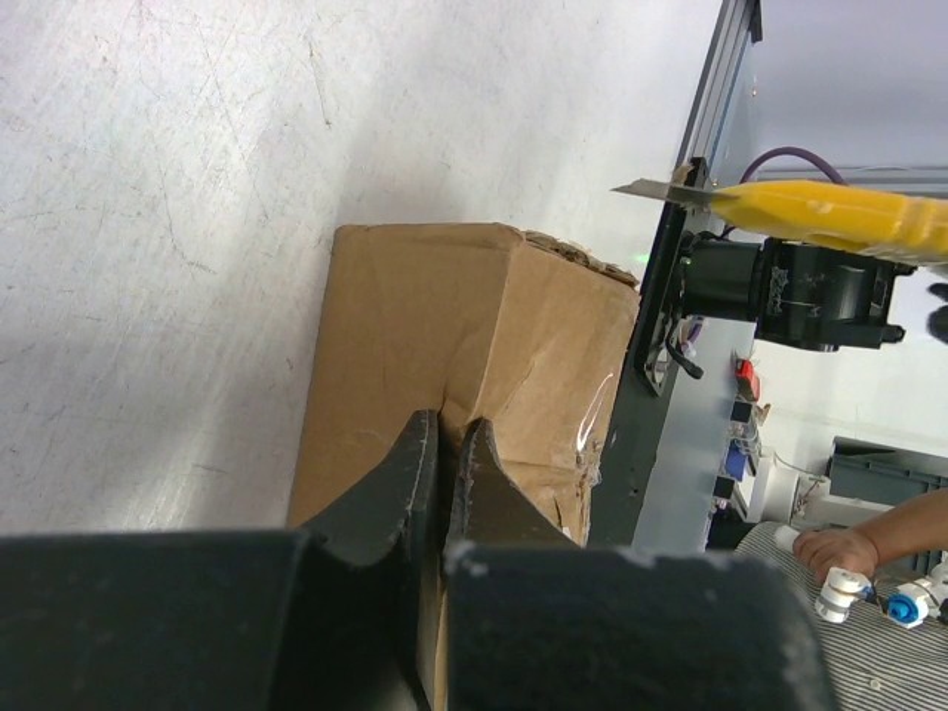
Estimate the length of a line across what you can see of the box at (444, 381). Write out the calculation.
Real size ≈ 9.4 cm
Opposite edges: (315, 360), (610, 410)
Apparent size = √((610 - 315)² + (410 - 360)²) = 299 px
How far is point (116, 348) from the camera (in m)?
0.129
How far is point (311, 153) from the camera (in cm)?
16.4
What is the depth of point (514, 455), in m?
0.157
